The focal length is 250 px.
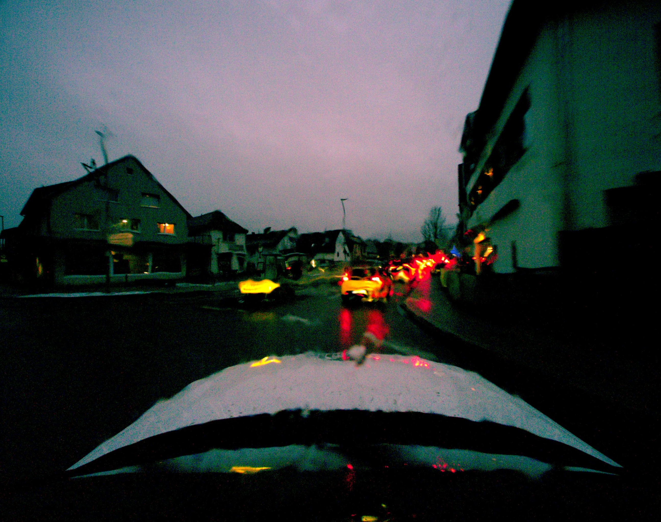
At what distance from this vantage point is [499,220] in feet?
34.6

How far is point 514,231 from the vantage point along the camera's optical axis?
28.5ft

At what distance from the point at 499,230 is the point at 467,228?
9.41 meters

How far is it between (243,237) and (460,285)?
108 feet

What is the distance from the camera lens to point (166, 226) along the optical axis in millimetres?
27058

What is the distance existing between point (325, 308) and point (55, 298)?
13.6 meters

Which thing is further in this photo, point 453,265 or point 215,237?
point 215,237

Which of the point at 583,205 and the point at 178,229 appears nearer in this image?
the point at 583,205

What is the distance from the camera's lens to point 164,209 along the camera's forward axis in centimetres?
2660

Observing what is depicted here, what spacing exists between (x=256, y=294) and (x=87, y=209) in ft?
74.9

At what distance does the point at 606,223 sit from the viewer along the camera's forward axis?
18.1 ft

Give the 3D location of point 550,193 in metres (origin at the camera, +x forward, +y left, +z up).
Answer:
(5.90, -5.14, 1.56)

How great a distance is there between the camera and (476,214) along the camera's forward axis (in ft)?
53.0

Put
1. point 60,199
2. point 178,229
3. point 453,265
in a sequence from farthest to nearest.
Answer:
point 178,229 → point 60,199 → point 453,265

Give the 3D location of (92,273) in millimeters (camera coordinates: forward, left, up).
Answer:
(22148, 21729, -1212)

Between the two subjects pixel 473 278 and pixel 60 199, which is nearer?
pixel 473 278

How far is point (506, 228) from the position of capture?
949cm

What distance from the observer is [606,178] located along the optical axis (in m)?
5.49

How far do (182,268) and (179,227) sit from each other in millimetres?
4594

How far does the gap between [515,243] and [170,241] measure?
30484mm

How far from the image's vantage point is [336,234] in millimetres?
61169

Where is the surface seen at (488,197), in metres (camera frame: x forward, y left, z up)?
(12.34, -7.65, 3.04)

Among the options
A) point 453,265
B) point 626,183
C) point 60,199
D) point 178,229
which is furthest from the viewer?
point 178,229
